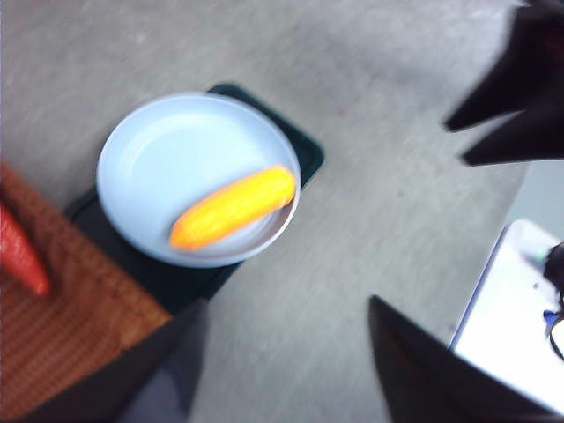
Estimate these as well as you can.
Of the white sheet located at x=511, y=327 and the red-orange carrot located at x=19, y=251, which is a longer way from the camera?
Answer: the white sheet
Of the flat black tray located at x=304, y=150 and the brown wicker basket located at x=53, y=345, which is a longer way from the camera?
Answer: the flat black tray
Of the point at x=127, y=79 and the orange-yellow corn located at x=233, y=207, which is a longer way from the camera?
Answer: the point at x=127, y=79
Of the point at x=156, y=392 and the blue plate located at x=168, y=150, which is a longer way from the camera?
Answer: the blue plate located at x=168, y=150
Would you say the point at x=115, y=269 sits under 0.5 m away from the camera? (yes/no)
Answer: yes
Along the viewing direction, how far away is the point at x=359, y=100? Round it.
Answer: 0.55 m
